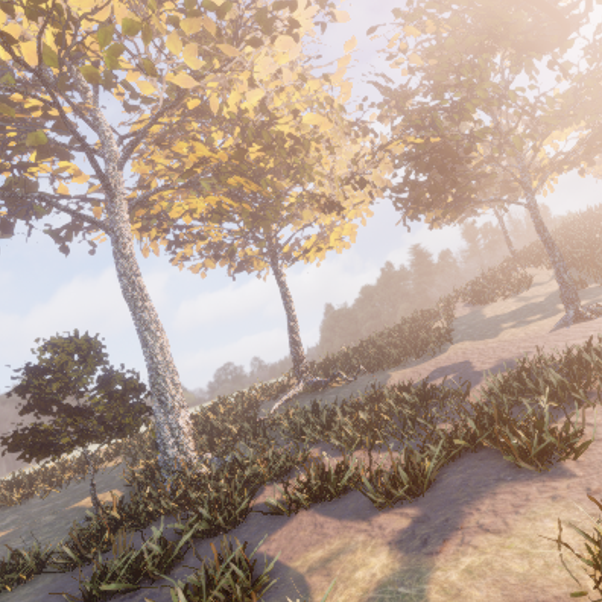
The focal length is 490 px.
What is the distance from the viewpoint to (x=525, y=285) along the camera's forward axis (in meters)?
33.2

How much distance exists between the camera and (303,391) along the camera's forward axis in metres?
27.5

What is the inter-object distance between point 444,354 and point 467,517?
56.5 feet

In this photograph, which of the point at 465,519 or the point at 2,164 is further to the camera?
the point at 2,164

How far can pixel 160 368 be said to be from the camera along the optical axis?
65.5 feet

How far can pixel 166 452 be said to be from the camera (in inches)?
748

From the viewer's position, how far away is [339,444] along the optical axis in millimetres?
17289

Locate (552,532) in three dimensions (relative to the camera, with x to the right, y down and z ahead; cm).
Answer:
(430, 394, 797)

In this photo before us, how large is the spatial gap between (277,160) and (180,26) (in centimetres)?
844

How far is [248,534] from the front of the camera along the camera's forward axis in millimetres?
12457

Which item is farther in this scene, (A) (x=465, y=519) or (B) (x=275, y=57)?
(B) (x=275, y=57)

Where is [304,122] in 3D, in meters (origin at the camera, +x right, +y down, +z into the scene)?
(0.31, -9.16, 24.74)

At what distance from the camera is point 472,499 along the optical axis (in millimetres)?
9879

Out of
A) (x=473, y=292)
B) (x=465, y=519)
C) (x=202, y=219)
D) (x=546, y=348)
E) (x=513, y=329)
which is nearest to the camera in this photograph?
(x=465, y=519)

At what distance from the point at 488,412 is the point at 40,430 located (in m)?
14.6

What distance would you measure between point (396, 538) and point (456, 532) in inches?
48.3

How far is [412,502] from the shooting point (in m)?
10.8

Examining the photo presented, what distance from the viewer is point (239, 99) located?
24906 millimetres

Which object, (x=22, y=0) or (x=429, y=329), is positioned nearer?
(x=22, y=0)

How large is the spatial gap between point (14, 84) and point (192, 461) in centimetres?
1592

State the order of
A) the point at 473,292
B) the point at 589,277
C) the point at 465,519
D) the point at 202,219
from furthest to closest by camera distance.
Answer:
the point at 473,292
the point at 589,277
the point at 202,219
the point at 465,519

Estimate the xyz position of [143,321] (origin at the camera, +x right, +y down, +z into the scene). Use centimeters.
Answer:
(-626, 80, 2068)

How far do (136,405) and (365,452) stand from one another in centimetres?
936
